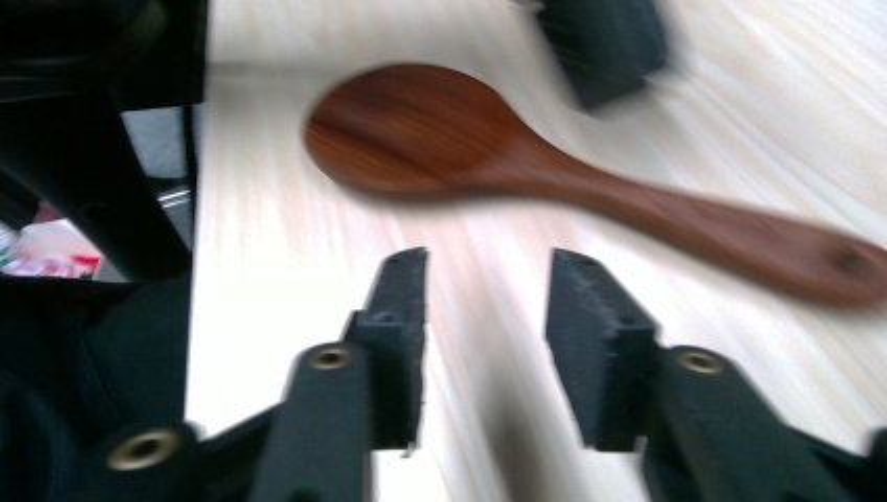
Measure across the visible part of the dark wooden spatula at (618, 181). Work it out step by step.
Actual size ≈ 19.5 cm
Edges: (316, 107), (866, 242)
Size in pixels = √((866 − 316)² + (242 − 107)²) = 566 px
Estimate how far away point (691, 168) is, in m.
0.167
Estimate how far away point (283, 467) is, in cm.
5.1
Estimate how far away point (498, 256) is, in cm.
15.7
